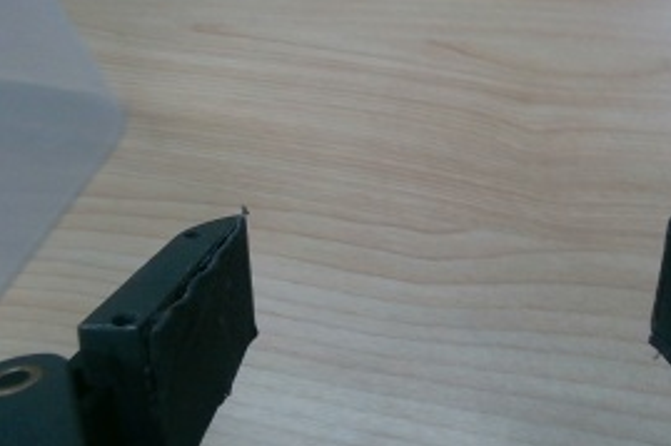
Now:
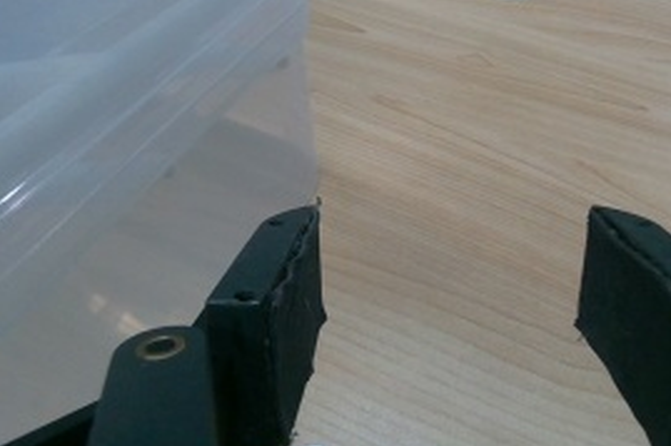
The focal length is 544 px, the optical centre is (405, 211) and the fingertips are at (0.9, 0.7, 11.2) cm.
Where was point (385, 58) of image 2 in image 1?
out of view
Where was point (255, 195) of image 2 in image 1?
[43, 154]
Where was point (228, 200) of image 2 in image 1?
[3, 164]
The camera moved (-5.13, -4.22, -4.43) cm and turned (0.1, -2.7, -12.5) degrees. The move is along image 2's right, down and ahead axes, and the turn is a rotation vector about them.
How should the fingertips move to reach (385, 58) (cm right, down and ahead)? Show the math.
Same point in image 1: out of view, so can't triangulate
Estimated depth ≈ 32.8 cm
Right of the camera = (x - centre x) * depth / focal length = (385 - 405) * 32.8 / 544 = -1.2 cm
Down from the camera = (y - centre y) * depth / focal length = (58 - 211) * 32.8 / 544 = -9.2 cm
Offset = (right, down, depth) - fingertips = (-1.2, -9.2, 32.8) - (0.9, 0.7, 11.2) = (-2.1, -9.9, 21.6) cm
Between the fingers? no
